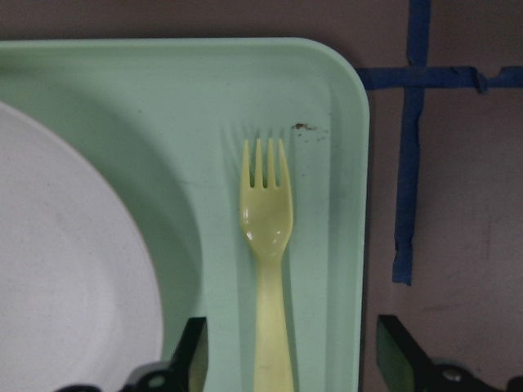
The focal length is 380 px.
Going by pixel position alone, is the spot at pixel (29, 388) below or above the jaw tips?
Below
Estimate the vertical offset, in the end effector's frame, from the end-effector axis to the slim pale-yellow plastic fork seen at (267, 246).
Up by 3.1 cm
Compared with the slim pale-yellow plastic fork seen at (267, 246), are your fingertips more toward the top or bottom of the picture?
Bottom
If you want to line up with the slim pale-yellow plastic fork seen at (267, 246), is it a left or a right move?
Left
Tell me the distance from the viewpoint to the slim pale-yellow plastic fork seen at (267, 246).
Around 18.5 cm
